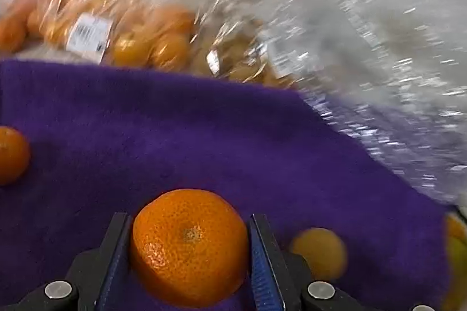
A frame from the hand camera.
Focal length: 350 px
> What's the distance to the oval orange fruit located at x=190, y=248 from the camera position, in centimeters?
10.0 cm
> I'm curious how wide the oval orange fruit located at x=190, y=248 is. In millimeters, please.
36 mm
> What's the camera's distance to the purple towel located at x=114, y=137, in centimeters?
23.9 cm
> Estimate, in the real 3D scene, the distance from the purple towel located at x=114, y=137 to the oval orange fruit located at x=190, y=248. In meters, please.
0.152 m
